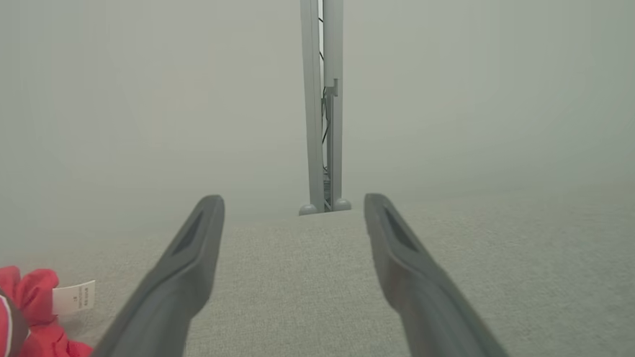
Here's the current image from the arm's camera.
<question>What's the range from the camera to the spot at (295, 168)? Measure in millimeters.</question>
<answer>Around 727 millimeters.</answer>
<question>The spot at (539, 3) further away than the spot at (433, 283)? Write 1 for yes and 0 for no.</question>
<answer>1</answer>
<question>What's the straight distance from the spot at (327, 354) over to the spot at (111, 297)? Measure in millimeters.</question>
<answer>Around 215 millimeters.</answer>
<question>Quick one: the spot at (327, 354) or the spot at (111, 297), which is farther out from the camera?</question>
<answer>The spot at (111, 297).</answer>
